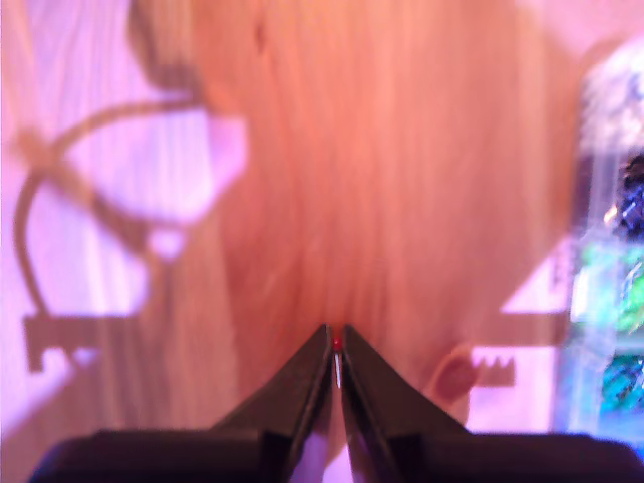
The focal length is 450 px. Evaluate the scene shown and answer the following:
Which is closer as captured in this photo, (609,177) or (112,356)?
(609,177)

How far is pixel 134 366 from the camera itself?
13.5 cm

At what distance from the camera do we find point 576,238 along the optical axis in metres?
0.13

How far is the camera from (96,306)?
0.13 metres

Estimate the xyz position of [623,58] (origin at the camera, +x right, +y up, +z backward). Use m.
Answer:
(0.073, 0.046, -0.113)

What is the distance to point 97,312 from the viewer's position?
5.23 inches

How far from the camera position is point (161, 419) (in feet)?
0.45

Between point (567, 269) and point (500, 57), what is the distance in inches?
2.41

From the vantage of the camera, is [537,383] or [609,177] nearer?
[609,177]

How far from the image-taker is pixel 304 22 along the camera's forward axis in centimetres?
12.1

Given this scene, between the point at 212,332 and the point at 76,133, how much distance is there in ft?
0.22

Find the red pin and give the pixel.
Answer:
(334, 344)

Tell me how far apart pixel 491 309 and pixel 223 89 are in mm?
97

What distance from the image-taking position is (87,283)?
132 mm

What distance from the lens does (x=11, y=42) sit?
0.401 ft

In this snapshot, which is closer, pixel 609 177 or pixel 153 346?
pixel 609 177

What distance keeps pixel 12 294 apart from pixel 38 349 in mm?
18

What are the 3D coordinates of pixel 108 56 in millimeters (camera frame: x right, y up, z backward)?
(-59, 50, -123)
